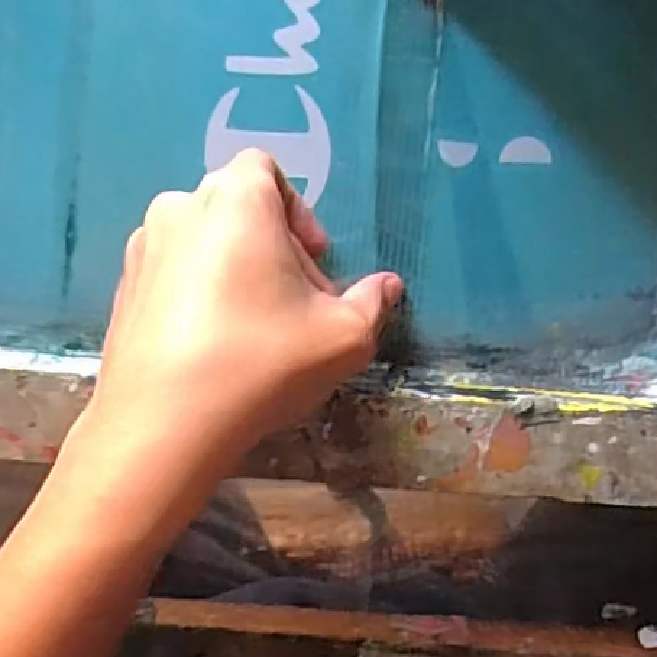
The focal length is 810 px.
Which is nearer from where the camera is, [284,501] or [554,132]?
[554,132]

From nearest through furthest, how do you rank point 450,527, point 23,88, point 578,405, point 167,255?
1. point 167,255
2. point 578,405
3. point 23,88
4. point 450,527

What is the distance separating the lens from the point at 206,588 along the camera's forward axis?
1.463ft

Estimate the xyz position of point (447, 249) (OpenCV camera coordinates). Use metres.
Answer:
(0.049, -0.033, 0.334)

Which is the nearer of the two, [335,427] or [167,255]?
[167,255]

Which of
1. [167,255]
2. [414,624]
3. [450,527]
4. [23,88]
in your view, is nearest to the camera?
[167,255]

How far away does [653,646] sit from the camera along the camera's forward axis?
1.147 feet

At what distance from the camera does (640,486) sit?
302mm

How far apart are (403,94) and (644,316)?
0.443 ft

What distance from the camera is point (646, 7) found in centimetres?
31.9

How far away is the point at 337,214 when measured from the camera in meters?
0.34

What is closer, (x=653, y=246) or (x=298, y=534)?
(x=653, y=246)

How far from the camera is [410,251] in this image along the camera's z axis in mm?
335

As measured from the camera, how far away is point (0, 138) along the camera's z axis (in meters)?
0.33

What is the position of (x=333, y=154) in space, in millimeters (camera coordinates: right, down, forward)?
(2, -72, 334)

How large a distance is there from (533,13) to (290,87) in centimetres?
10.2

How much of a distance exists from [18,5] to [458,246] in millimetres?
204

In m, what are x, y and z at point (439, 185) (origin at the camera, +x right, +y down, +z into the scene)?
(0.046, -0.059, 0.333)

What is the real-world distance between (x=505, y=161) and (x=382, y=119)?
0.174 ft

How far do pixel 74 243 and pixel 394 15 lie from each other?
0.529 feet

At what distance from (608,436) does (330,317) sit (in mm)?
117

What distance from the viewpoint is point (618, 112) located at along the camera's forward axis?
325 mm

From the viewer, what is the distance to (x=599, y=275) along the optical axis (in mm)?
332
